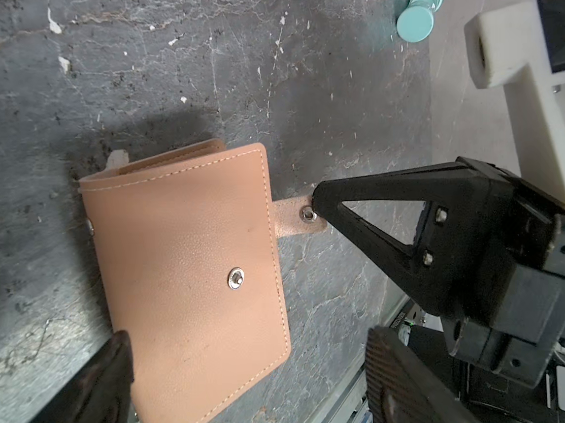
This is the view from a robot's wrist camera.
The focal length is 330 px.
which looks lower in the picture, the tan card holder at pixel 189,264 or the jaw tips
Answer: the jaw tips
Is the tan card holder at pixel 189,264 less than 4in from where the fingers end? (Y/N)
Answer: Y
